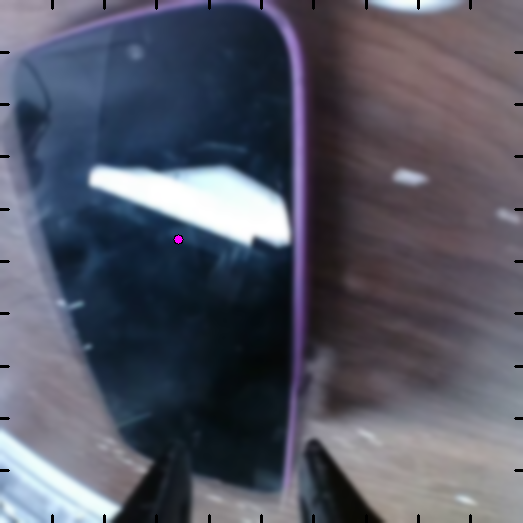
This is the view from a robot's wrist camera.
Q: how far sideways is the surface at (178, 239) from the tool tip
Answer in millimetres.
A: 14 to the left
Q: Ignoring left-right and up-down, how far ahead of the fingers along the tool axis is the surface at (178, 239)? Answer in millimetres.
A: 11
